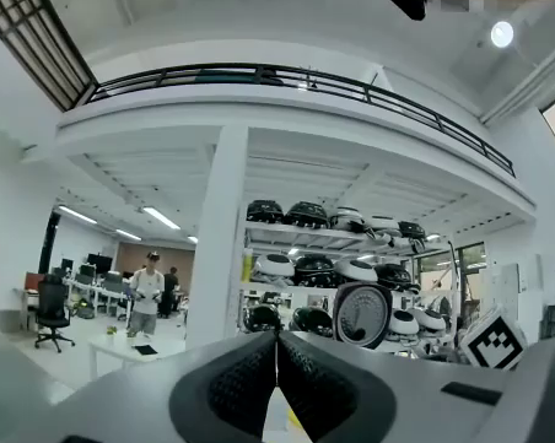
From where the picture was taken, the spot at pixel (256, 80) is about 195.9 cm away.
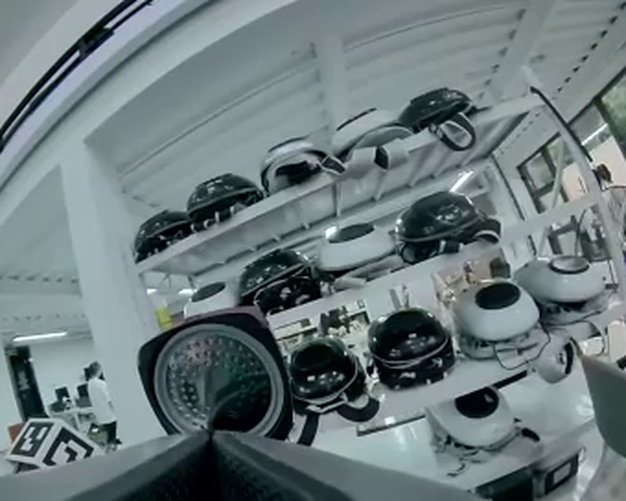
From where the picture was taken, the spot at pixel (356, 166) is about 99.7 cm away.
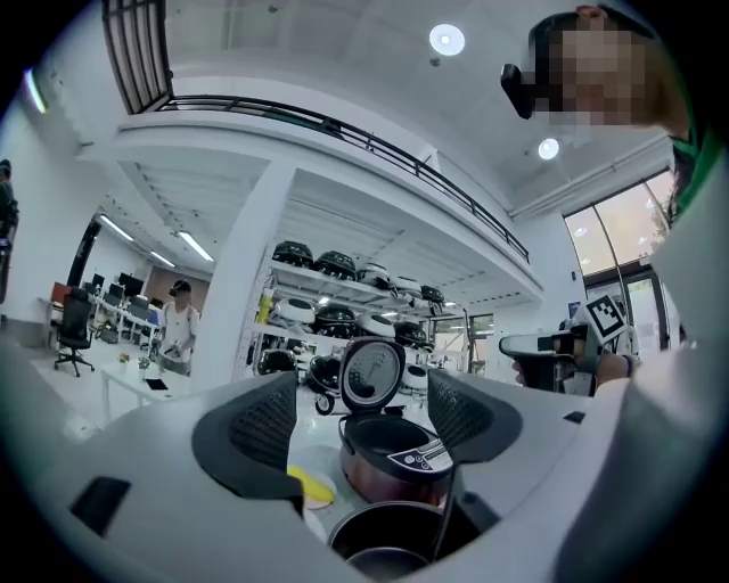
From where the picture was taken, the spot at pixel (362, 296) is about 166.0 cm away.
